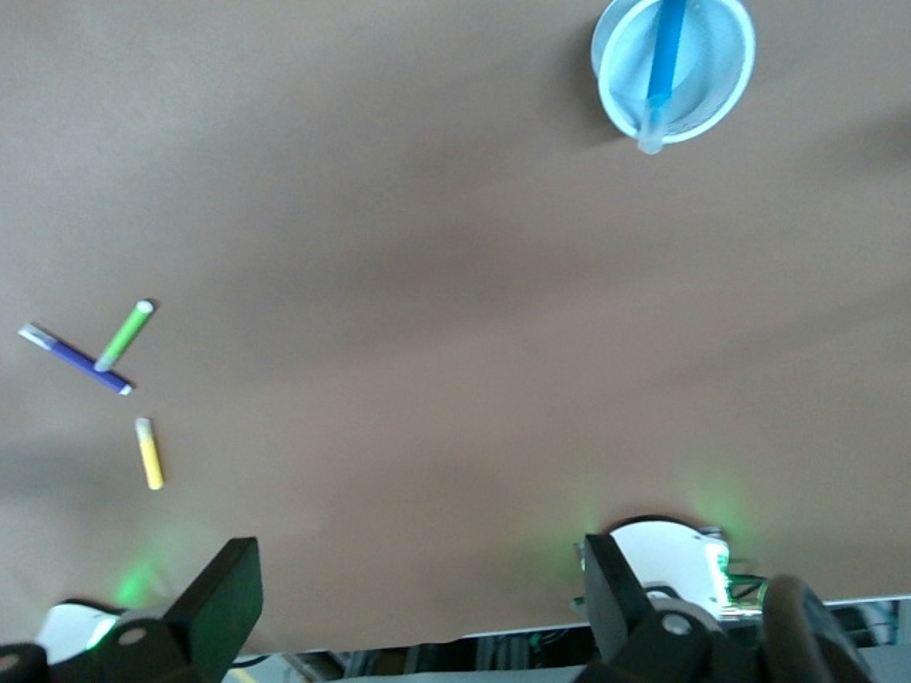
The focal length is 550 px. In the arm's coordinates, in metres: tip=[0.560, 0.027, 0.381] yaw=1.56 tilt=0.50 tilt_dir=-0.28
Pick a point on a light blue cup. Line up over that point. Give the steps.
Light blue cup: pixel (716, 56)
Where the gripper would land: (504, 164)
Gap right in the image ≈ 0.143 m
Gap up in the image ≈ 0.093 m
Image right, in the arm's axes = (cos(yaw), sin(yaw)) = (cos(1.56), sin(1.56)) = (0.011, 1.000)
Image up, in the arm's axes = (-sin(yaw), cos(yaw)) = (-1.000, 0.011)
Move = gap right × image right + gap up × image up = 0.143 × (0.011, 1.000) + 0.093 × (-1.000, 0.011) = (-0.091, 0.144) m
Goal = tip + move = (0.560, 0.027) + (-0.091, 0.144) = (0.469, 0.171) m
Distance to move = √((-0.091)² + 0.144²) = 0.170 m
Already lined up (within 0.02 m)? 0.170 ≥ 0.02, so no
